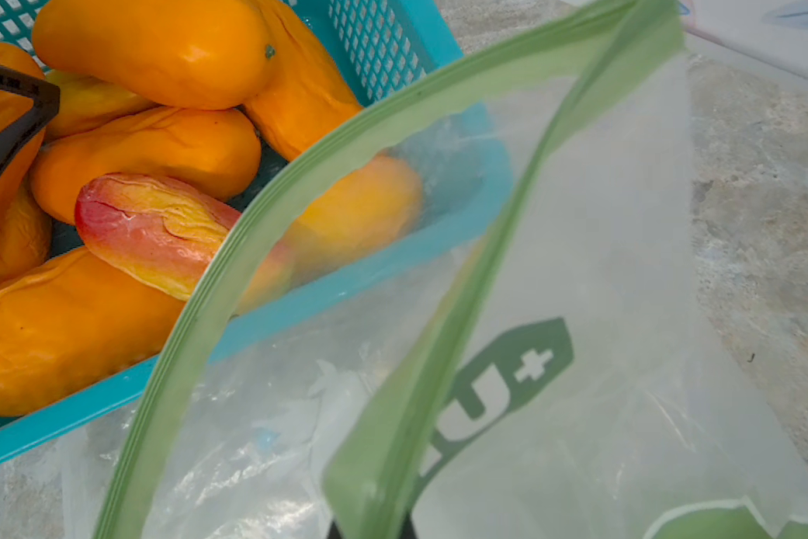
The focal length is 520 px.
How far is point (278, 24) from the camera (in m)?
0.34
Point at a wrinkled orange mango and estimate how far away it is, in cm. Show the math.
Pixel: (192, 145)
Edge pixels: (31, 179), (259, 142)
Size in pixels = √((259 − 31)² + (179 − 142)²) = 231 px
Real size ≈ 14.7 cm
Distance = focal length × real size / size in pixels = 520 × 14.7 / 231 = 33.1 cm
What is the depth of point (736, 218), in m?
0.37
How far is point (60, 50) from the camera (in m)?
0.32
